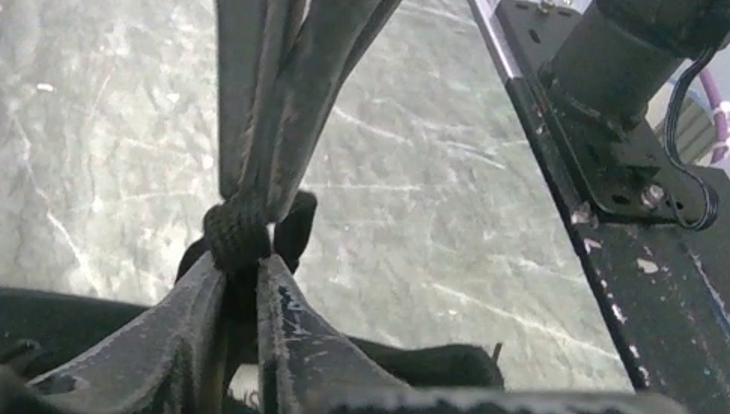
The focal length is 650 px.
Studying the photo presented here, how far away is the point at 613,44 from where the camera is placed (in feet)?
1.277

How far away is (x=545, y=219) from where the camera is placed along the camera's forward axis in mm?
370

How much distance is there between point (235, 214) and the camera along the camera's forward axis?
11.1cm

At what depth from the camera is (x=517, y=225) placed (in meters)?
0.359

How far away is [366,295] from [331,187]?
0.064 metres

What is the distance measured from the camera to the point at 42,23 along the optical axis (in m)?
0.346

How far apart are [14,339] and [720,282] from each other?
34.5 centimetres

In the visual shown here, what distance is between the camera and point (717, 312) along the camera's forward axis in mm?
360

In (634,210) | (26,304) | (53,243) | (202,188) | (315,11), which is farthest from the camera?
(634,210)

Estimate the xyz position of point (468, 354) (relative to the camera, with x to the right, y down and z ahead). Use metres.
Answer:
(0.032, 0.046, 0.211)

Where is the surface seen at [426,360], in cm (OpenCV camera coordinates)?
(1.9, 5.0, 21.9)

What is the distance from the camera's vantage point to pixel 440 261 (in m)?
0.327

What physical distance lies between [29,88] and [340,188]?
170mm

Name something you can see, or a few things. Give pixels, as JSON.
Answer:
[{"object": "black lace", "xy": [237, 229]}]

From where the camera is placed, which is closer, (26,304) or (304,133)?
(304,133)

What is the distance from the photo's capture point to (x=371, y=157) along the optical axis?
0.359 m

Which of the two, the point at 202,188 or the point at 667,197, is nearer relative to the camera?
the point at 202,188

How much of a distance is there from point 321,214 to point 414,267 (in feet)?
0.169
